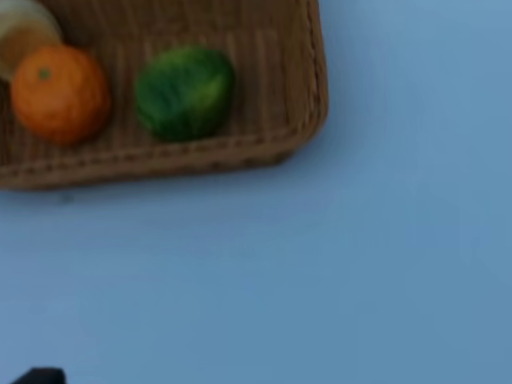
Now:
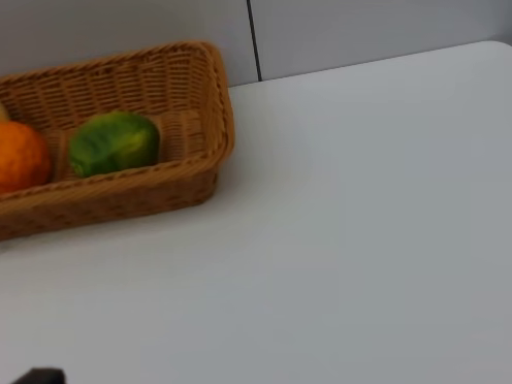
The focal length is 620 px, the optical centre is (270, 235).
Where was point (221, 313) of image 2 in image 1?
[301, 311]
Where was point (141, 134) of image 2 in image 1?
[217, 82]
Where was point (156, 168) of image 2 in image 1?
[237, 142]
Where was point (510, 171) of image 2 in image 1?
out of view
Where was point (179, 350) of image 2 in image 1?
[256, 352]
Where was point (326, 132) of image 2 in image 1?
[429, 74]
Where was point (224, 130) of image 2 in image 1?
[316, 92]
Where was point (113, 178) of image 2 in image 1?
[187, 150]
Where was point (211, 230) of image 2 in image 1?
[290, 200]
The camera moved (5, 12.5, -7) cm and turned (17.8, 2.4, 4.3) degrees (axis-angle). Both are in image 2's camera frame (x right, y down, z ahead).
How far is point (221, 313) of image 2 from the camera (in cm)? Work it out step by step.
In image 1: (301, 311)
Lens distortion: small
With the camera's turn undone = (301, 311) rotated by (-17.8, -2.4, -4.3) degrees = (290, 519)
Shift in y = 519 - 313 = 206 px
Pixels from centre = 519 - 235 = 284 px
Depth = (focal length · move down - pixels from centre · move ahead) / shift = (620 · 12.5 - 284 · (-7)) / 206 = (7750 - (-1988)) / 206 = 9738 / 206 = 47.3 cm
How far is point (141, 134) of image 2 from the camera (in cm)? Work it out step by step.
In image 1: (217, 82)
Lens distortion: small
With the camera's turn undone = (217, 82) rotated by (-17.8, -2.4, -4.3) degrees = (188, 283)
Shift in y = 283 - 134 = 149 px
Pixels from centre = 283 - 235 = 48 px
Depth = (focal length · move down - pixels from centre · move ahead) / shift = (620 · 12.5 - 48 · (-7)) / 149 = (7750 - (-336)) / 149 = 8086 / 149 = 54.3 cm
